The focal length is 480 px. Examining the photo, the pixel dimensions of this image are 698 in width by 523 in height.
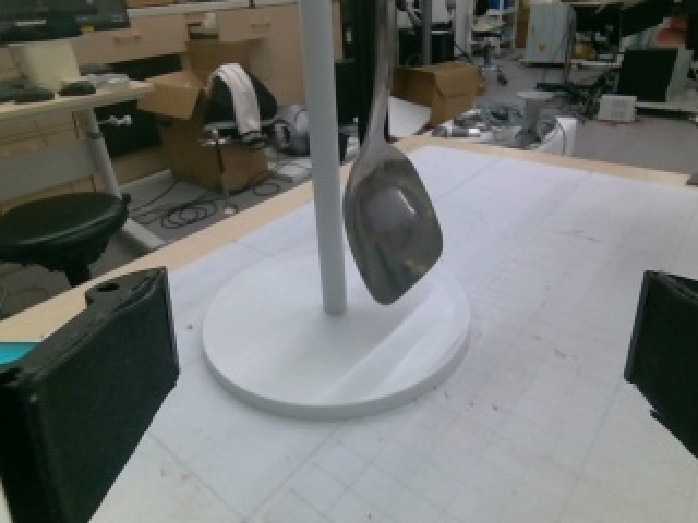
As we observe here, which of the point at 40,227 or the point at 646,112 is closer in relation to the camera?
the point at 40,227

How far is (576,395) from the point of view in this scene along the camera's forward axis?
0.30 metres

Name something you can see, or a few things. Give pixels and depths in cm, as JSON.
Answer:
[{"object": "spoon", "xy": [393, 223], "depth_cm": 28.5}, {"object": "pole", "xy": [323, 164], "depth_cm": 31.5}]

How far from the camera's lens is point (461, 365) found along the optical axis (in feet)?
1.08

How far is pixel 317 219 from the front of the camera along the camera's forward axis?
0.34 metres

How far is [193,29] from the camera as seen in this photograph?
8.023 ft

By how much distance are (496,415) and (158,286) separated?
0.26 m

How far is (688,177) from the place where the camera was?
2.126 feet

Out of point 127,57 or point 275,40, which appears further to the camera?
point 275,40

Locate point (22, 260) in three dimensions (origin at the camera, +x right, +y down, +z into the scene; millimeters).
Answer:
(-722, -2, 1049)

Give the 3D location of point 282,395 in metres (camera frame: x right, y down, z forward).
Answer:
(-0.042, 0.085, 0.299)

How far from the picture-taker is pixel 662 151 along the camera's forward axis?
2550 mm

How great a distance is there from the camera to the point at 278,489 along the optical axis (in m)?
0.26

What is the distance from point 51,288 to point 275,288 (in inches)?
63.77

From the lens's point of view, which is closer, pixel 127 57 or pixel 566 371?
pixel 566 371

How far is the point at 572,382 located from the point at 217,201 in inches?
85.45

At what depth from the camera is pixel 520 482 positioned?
0.813 feet

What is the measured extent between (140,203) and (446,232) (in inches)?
85.54
